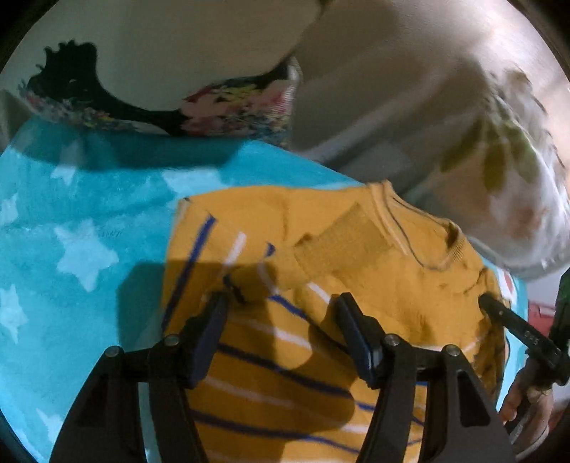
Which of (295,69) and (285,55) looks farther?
(295,69)

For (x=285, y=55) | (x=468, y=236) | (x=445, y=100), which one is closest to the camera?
(x=285, y=55)

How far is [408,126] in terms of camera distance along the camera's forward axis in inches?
6.74

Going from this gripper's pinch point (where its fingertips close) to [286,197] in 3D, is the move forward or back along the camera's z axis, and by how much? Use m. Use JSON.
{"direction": "forward", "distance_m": 0.022}

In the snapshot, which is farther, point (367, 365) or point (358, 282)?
point (358, 282)

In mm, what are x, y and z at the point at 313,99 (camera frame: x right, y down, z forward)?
(31, -140, 186)

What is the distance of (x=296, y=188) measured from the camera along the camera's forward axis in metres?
0.16

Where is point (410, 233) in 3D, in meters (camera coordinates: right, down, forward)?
(0.127, -0.006, 0.190)

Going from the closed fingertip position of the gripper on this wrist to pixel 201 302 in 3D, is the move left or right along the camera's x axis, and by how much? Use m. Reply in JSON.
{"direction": "left", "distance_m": 0.044}

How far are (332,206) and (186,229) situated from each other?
108 millimetres

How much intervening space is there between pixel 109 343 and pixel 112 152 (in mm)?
152

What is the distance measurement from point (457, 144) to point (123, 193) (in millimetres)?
290

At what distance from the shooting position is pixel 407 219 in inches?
7.66

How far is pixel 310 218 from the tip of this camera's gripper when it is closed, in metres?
0.06

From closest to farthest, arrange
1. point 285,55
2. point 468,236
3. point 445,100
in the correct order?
point 285,55, point 445,100, point 468,236

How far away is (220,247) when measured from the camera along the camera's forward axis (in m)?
0.12

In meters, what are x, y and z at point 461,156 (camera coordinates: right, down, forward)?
(0.172, -0.079, 0.147)

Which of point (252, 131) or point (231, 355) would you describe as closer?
point (231, 355)

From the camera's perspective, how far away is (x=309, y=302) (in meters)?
0.12

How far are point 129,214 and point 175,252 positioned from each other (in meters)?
0.05

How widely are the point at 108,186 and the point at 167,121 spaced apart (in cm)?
6.8

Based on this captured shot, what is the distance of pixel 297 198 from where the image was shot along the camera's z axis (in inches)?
6.21

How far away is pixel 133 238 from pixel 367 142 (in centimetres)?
23.9

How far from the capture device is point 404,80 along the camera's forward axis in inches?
5.06

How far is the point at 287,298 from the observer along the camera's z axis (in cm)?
12.0

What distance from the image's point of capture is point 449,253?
20.5 cm

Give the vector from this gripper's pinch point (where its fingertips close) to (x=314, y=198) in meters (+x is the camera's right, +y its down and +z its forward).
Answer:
(0.025, -0.066, 0.033)
